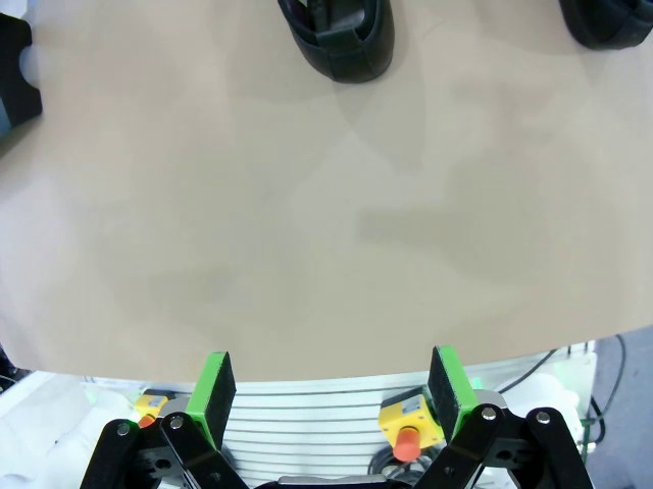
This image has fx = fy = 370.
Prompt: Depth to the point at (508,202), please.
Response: 29 centimetres

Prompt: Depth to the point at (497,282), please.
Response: 32 centimetres

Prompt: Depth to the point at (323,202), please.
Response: 33 centimetres

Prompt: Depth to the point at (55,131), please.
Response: 38 centimetres

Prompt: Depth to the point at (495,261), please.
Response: 31 centimetres

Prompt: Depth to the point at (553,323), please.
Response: 32 centimetres

